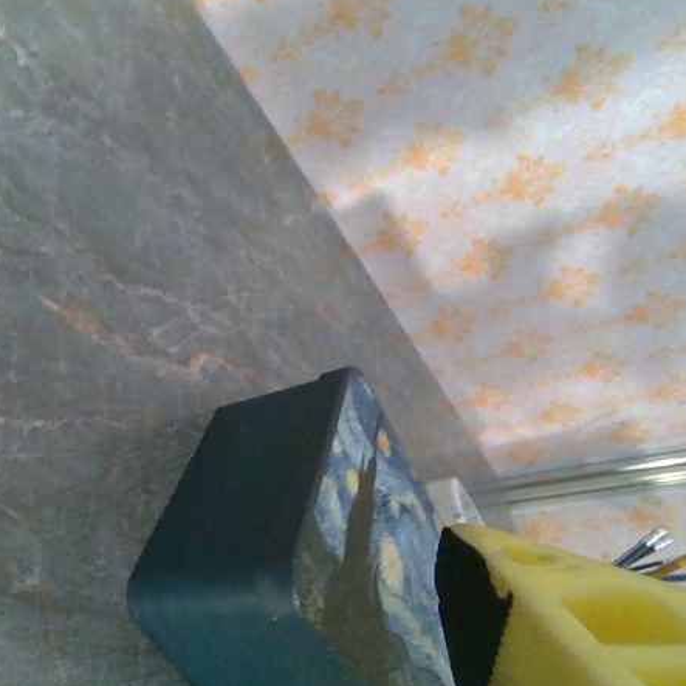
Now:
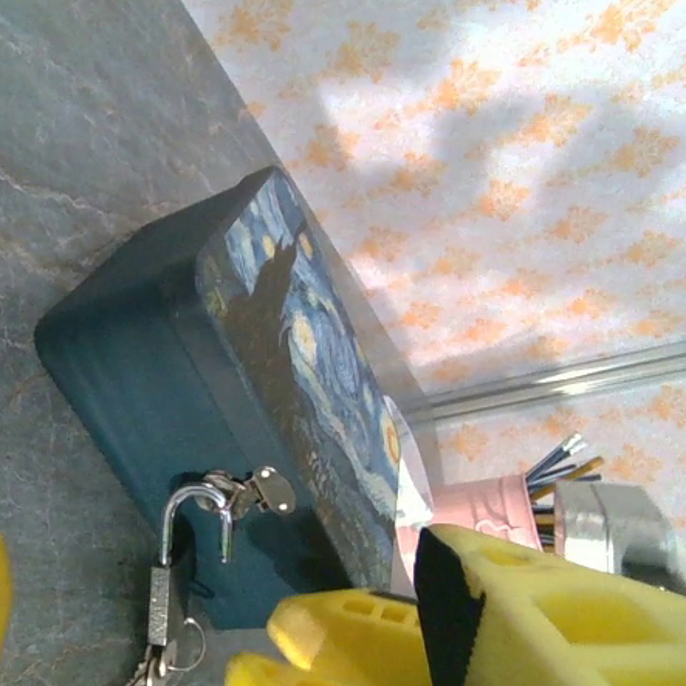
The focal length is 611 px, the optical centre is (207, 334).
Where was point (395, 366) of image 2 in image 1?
[465, 445]
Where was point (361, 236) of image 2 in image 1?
[430, 317]
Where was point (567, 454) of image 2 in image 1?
[651, 550]
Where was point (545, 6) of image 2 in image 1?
[610, 107]
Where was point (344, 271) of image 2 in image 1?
[413, 351]
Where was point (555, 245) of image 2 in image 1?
[632, 330]
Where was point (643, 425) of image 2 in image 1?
out of view
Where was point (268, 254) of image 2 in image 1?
moved
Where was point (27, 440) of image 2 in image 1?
[119, 509]
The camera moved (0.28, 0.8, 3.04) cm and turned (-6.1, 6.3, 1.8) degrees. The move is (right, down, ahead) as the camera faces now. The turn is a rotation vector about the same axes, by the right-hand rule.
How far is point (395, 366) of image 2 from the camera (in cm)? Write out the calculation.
Same point in image 1: (465, 445)
Lens distortion: small
Corrected for the turn = (465, 445) rotated by (6.1, -6.3, -1.8) degrees = (389, 369)
Disparity in x = 389 - 395 = -6 px, too small to triangulate
Estimated depth ≈ 74.2 cm
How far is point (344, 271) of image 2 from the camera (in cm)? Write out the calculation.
Same point in image 1: (413, 351)
Lens distortion: small
Corrected for the turn = (413, 351) rotated by (6.1, -6.3, -1.8) degrees = (340, 281)
Disparity in y = 281 - 271 = 10 px
Pixels from centre = 281 - 334 = -53 px
Depth = (focal length × move down - pixels from centre × move ahead) / disparity = (611 × 0.8 - (-53) × 3.04) / 10 = (488.8 - (-161.12)) / 10 = 649.92 / 10 = 65.0 cm
